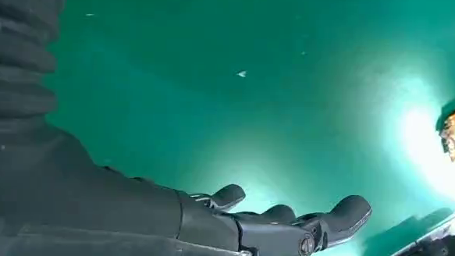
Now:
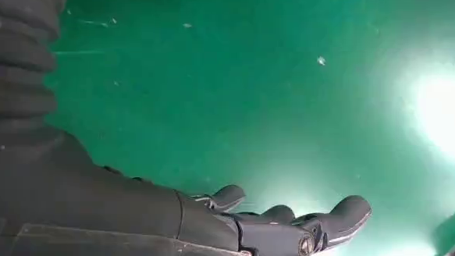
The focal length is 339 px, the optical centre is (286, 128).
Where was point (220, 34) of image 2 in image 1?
[134, 31]
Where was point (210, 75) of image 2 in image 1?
[121, 67]
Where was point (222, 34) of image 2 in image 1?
[136, 31]
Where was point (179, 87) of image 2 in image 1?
[85, 73]
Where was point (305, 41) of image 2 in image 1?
[229, 53]
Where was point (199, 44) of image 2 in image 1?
[110, 36]
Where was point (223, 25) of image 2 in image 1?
[138, 22]
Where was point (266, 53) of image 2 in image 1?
[185, 57]
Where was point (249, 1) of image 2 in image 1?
[168, 5]
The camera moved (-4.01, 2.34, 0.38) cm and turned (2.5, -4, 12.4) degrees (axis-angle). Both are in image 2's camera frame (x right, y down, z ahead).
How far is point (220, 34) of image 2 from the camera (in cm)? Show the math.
Same point in image 1: (134, 31)
Lens distortion: small
Corrected for the turn = (134, 31) rotated by (-2.5, 4, -12.4) degrees = (148, 80)
Disparity in x = 148 - 220 = -72 px
Pixels from centre = 148 - 286 = -138 px
Depth = (focal length * move right - pixels from centre * move ahead) / disparity = (339 * (-4.01) - (-138) * 0.38) / (-72) = (-1359.39 - (-52.44)) / (-72) = -1306.95 / (-72) = 18.2 cm
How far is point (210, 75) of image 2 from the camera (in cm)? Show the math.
Same point in image 1: (121, 67)
Lens distortion: small
Corrected for the turn = (121, 67) rotated by (-2.5, 4, -12.4) degrees = (143, 117)
Disparity in x = 143 - 210 = -67 px
Pixels from centre = 143 - 286 = -143 px
Depth = (focal length * move right - pixels from centre * move ahead) / disparity = (339 * (-4.01) - (-143) * 0.38) / (-67) = (-1359.39 - (-54.34)) / (-67) = -1305.05 / (-67) = 19.5 cm
